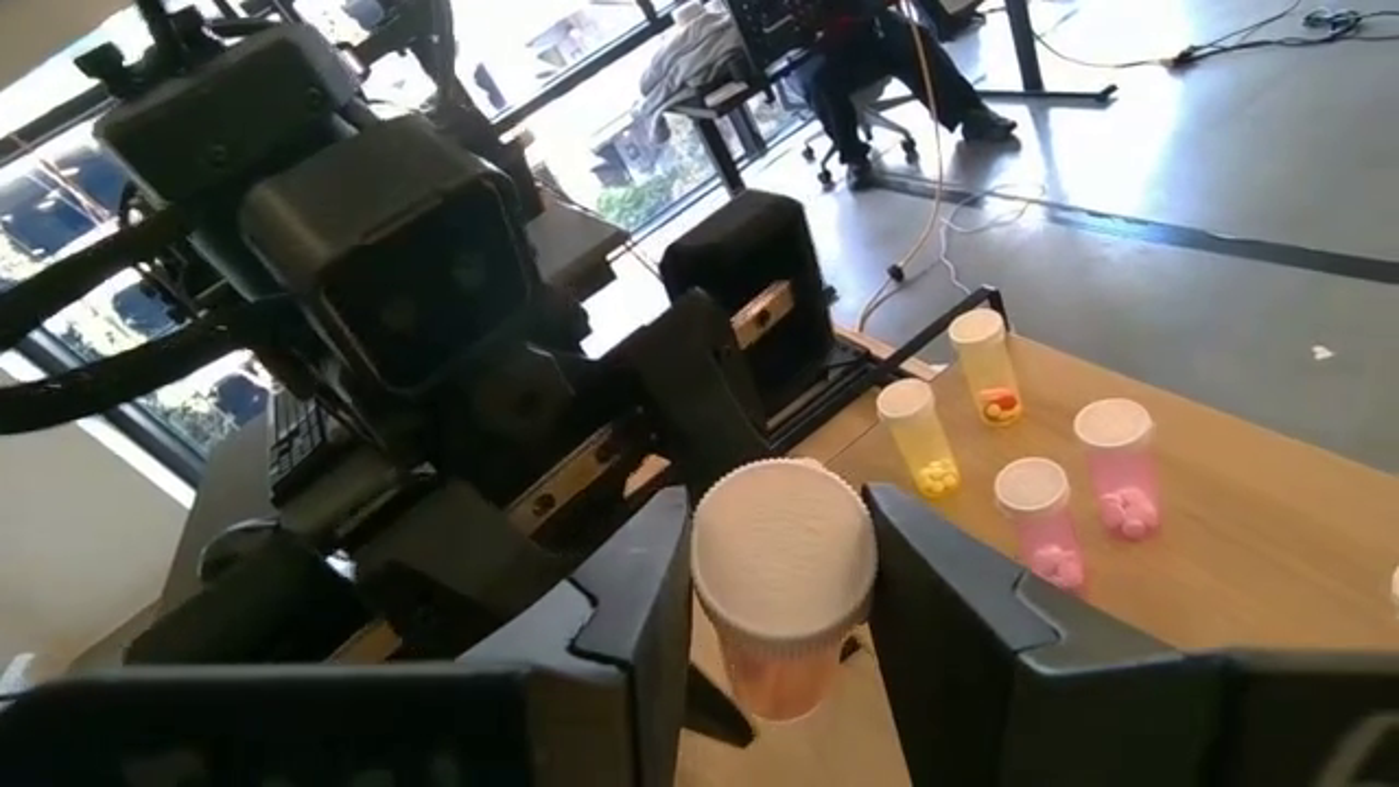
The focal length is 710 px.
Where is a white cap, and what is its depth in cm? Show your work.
Position in the image: (783, 565)
Edge pixels: (783, 460), (783, 652)
Size in the image = 652 − 460 = 192 px
Physical size ≈ 2.6 cm
Distance from the camera = focal length × physical size / size in the image = 710 × 2.6 / 192 = 9.6 cm
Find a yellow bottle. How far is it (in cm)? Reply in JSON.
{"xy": [978, 329], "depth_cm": 35.4}
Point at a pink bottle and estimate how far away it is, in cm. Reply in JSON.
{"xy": [1115, 427], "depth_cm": 27.3}
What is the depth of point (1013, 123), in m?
2.75
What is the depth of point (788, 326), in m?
0.20
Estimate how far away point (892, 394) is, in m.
0.34
